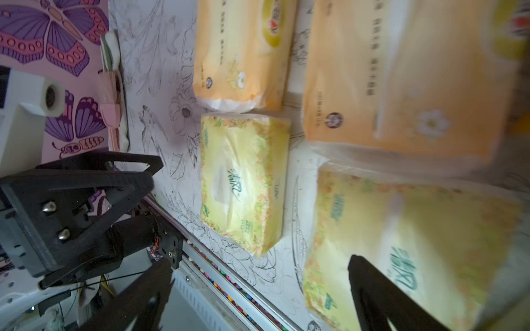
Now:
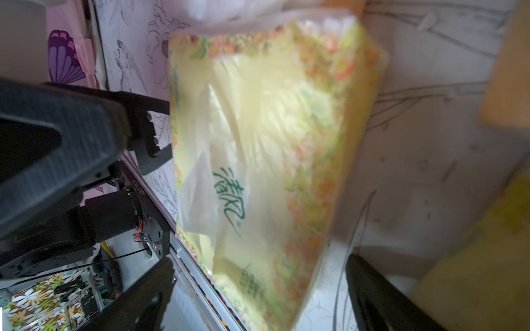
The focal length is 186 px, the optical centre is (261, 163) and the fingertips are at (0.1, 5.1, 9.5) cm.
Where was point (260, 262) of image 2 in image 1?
[249, 210]
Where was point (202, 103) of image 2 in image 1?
[221, 144]
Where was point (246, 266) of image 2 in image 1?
[243, 217]
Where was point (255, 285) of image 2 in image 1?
[248, 225]
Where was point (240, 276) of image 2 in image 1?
[241, 224]
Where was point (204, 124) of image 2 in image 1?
[222, 152]
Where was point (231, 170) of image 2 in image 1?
[234, 169]
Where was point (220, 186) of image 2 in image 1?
[230, 177]
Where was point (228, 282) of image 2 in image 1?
[235, 230]
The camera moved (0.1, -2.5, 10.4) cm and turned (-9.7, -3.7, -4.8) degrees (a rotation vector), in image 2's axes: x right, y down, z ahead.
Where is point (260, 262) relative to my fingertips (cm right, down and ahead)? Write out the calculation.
In image 1: (249, 210)
Lens distortion: small
Corrected for the turn = (249, 210) rotated by (9.7, 3.7, 4.8) degrees = (259, 177)
Shift in y = 177 - 262 = -85 px
Pixels from centre = 177 - 163 = 14 px
Depth = (focal length × move down - pixels from centre × move ahead) / shift = (186 × (-2.5) - 14 × 10.4) / (-85) = (-465 - 145.6) / (-85) = -610.6 / (-85) = 7.2 cm
Right of the camera ≈ 0.0 cm
Down from the camera ≈ 3.6 cm
Offset = (right, down, depth) - fingertips = (0.0, 3.6, 7.2) - (0.1, 5.1, 9.5) = (-0.1, -1.5, -2.3) cm
Between the fingers? no
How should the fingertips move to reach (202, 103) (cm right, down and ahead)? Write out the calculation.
In image 1: (221, 144)
Lens distortion: small
Corrected for the turn = (221, 144) rotated by (9.7, 3.7, 4.8) degrees = (235, 109)
Shift in x = 235 - 202 = 33 px
Pixels from centre = 235 - 261 = -26 px
Depth = (focal length × move right - pixels from centre × move ahead) / shift = (186 × 0.1 - (-26) × 10.4) / 33 = (18.6 - (-270.4)) / 33 = 289 / 33 = 8.8 cm
Right of the camera ≈ -2.8 cm
Down from the camera ≈ -2.6 cm
Offset = (right, down, depth) - fingertips = (-2.8, -2.6, 8.8) - (0.1, 5.1, 9.5) = (-2.9, -7.7, -0.7) cm
Between the fingers? no
